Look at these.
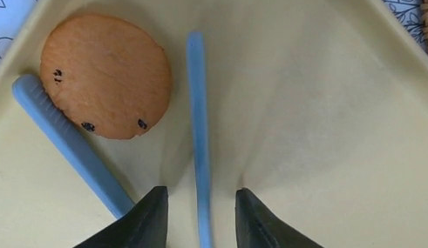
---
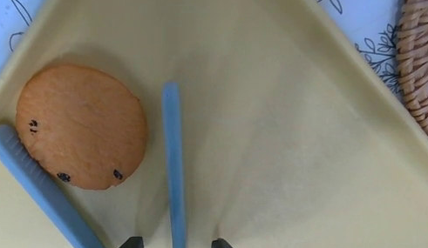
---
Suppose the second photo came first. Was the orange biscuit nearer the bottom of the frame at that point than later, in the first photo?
Yes.
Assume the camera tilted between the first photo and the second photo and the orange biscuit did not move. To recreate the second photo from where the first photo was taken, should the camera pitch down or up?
Up.
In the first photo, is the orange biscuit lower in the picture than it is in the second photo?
No.
